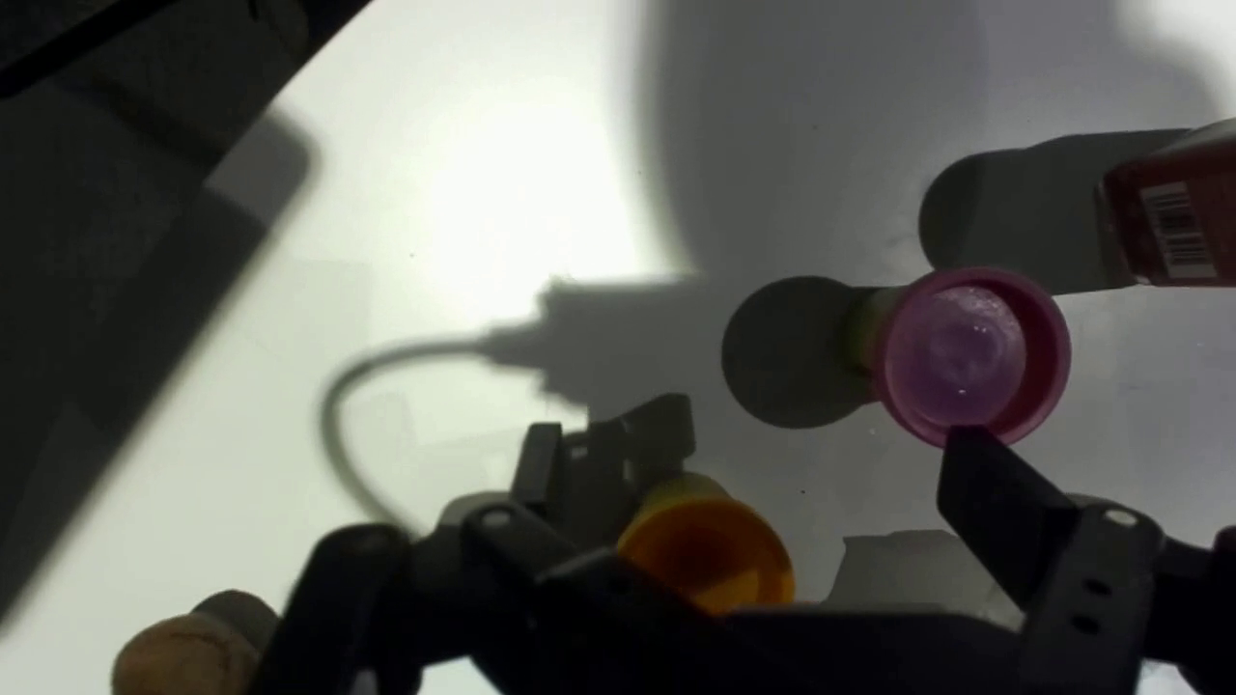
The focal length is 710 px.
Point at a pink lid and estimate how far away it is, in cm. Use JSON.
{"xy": [971, 355], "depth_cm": 19.3}
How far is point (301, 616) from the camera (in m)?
0.092
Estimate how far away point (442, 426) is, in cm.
24.5
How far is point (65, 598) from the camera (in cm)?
25.2
